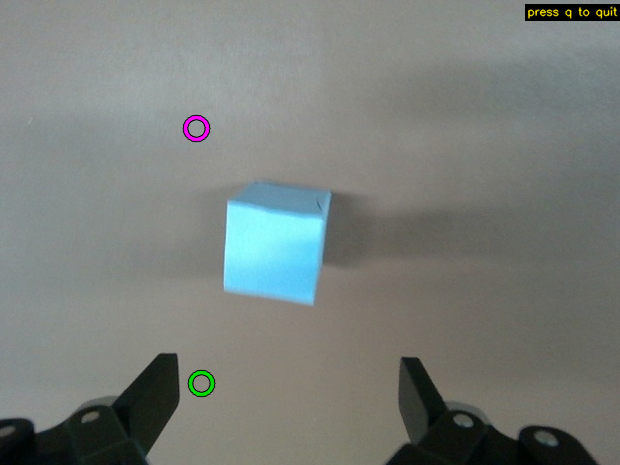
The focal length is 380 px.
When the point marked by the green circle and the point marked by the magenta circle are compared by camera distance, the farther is the point marked by the green circle.
